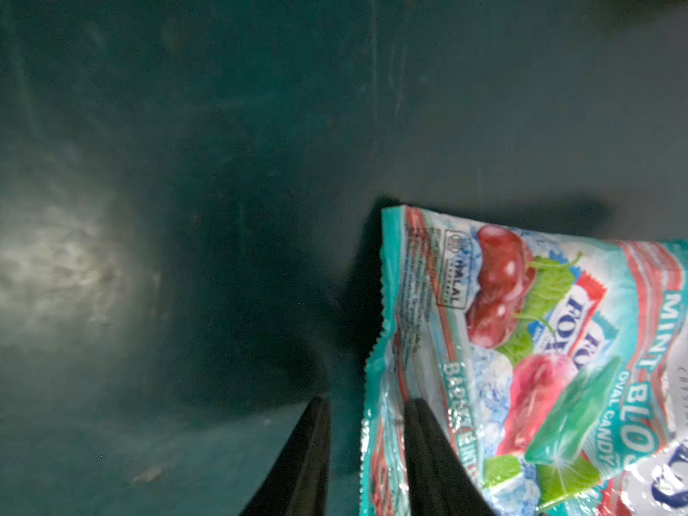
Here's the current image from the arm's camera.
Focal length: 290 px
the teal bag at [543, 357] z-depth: 0.089 meters.
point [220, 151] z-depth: 0.063 meters.
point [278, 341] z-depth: 0.090 meters.
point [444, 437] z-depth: 0.068 meters.
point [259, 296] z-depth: 0.081 meters.
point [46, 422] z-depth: 0.075 meters.
